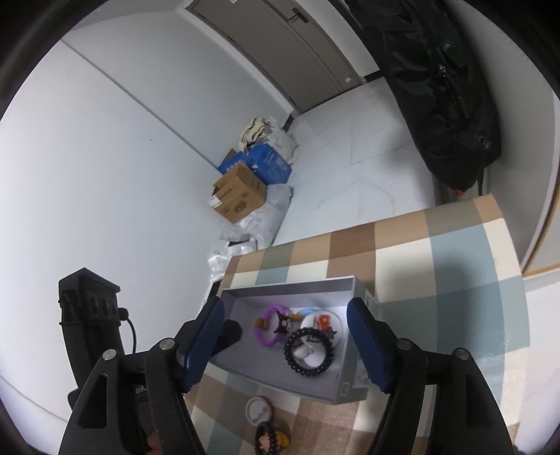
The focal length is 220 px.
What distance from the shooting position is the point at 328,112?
172.9cm

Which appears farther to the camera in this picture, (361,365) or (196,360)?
(361,365)

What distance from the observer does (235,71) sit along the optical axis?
5.326ft

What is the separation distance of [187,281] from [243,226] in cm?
43.2

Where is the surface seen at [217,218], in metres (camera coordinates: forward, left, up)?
(1.262, 0.415, 0.150)

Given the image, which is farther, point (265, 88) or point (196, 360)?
point (265, 88)

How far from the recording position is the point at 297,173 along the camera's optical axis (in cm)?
139.3

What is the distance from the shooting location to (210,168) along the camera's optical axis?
1.273 metres

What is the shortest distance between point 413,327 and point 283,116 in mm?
2463

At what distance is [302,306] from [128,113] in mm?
1390

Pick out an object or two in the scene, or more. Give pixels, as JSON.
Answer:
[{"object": "bracelet", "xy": [308, 352]}]

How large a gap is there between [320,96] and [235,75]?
3.102ft

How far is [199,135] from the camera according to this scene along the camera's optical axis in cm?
124.5

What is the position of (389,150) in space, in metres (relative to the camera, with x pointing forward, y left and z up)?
(0.938, -0.528, 0.475)

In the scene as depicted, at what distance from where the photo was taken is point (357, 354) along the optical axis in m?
0.138

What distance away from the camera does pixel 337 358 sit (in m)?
0.184

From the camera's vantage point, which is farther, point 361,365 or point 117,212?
point 117,212

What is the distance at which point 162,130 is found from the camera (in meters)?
1.023
